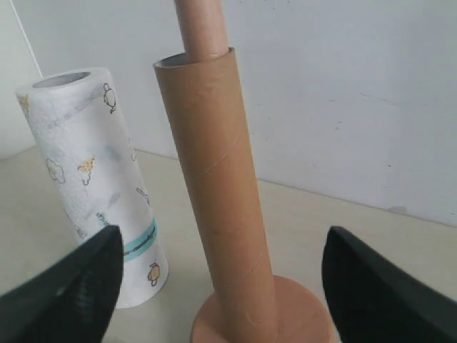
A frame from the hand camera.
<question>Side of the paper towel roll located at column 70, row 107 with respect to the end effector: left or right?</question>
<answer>left</answer>
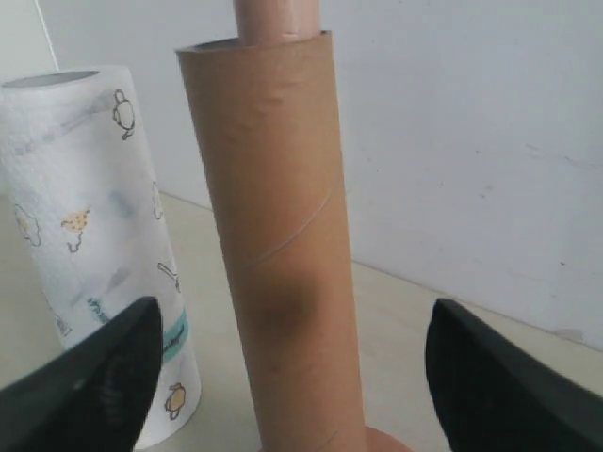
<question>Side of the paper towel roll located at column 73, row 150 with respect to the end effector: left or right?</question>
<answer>left</answer>
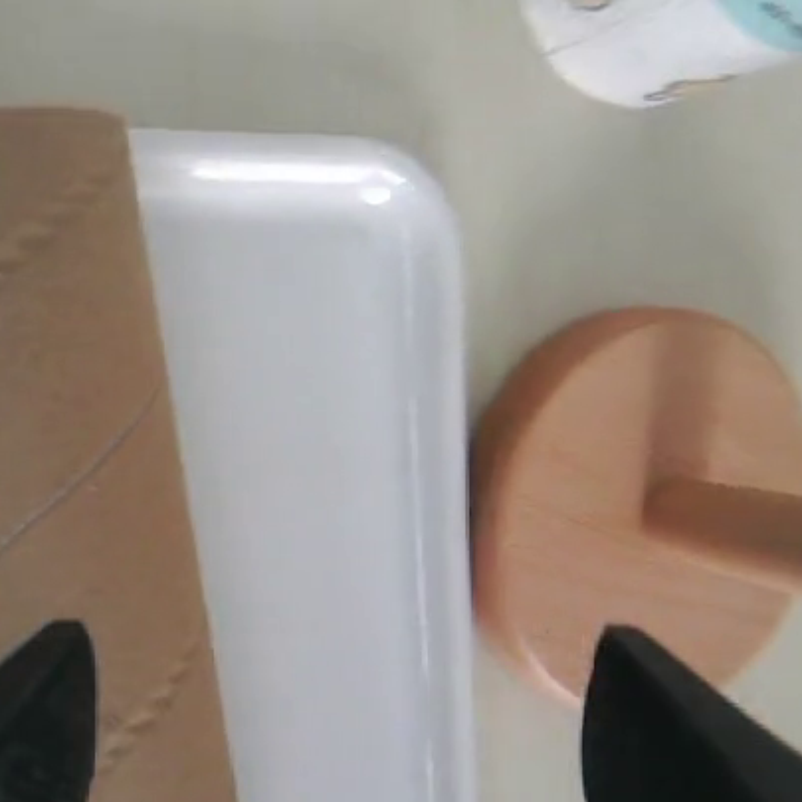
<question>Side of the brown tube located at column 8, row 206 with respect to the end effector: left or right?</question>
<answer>left</answer>
